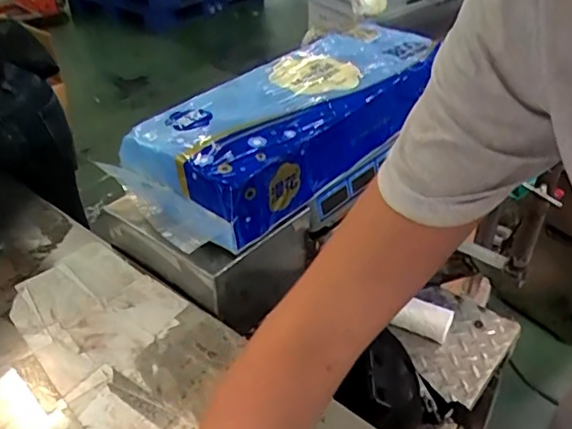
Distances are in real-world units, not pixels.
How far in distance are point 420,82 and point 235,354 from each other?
556mm

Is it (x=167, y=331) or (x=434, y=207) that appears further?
(x=167, y=331)

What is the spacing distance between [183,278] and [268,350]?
16.40 inches

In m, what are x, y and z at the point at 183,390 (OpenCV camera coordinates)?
(-0.116, 0.200, 0.629)

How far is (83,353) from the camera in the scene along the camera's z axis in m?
0.673

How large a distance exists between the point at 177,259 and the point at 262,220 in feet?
0.428

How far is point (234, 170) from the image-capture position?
0.656 metres

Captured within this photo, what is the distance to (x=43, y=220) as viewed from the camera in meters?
0.858

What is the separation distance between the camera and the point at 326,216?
2.825 ft

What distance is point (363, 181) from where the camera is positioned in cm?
91.5

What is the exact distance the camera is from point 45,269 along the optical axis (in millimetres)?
784

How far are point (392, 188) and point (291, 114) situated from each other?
47.0 centimetres

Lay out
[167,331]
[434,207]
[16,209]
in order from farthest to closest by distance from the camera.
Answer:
[16,209] → [167,331] → [434,207]

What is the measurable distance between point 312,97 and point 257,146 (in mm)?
150

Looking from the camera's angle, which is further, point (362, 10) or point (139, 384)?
point (362, 10)

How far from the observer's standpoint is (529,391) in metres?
1.427

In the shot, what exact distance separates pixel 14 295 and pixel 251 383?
0.518 meters

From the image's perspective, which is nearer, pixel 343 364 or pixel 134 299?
pixel 343 364

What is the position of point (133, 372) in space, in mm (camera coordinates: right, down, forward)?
(-180, 186, 649)

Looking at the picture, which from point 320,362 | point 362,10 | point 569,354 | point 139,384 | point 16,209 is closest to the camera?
point 320,362

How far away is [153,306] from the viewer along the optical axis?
736mm

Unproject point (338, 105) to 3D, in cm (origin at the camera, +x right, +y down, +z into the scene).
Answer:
(7.6, -15.7, 79.5)

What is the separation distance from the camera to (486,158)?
295 mm
